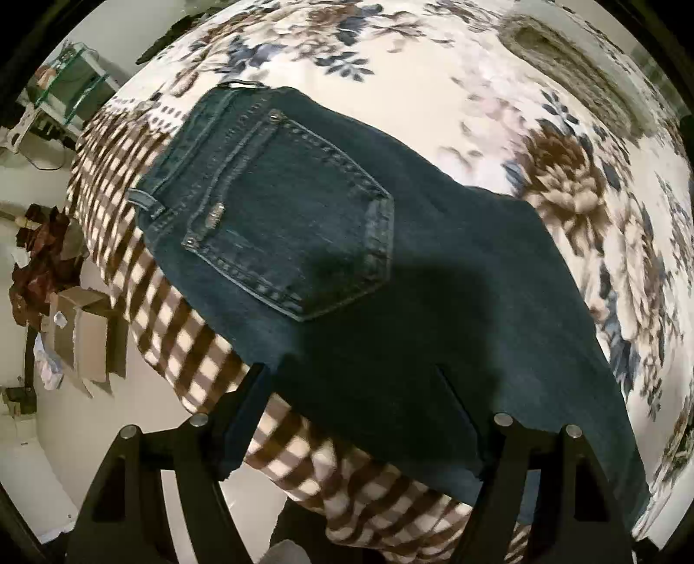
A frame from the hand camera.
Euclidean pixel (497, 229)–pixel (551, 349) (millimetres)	99
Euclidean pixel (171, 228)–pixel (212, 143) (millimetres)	74
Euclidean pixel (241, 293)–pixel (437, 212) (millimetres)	138
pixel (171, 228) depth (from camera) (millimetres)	158
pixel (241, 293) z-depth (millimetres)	154
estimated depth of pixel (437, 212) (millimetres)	166
